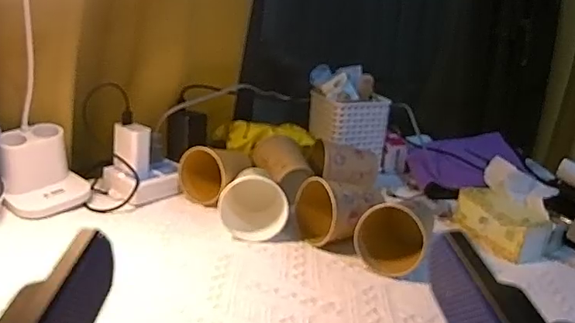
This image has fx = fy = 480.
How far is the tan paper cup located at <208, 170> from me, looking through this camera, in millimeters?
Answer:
roughly 583 millimeters
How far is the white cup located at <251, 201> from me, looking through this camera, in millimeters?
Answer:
roughly 494 millimeters
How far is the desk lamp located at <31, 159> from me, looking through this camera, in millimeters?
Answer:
roughly 495 millimeters
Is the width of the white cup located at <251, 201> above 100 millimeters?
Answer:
no
